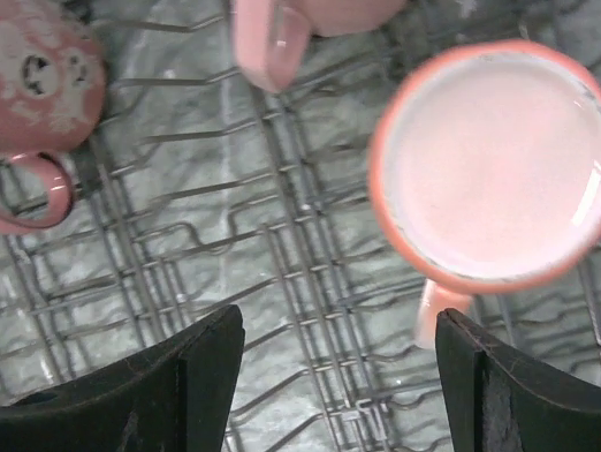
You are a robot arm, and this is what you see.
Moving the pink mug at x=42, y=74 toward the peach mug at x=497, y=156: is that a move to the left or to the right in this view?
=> right
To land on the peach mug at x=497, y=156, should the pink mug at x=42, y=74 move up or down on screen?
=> down
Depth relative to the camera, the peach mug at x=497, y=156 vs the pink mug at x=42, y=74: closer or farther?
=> closer
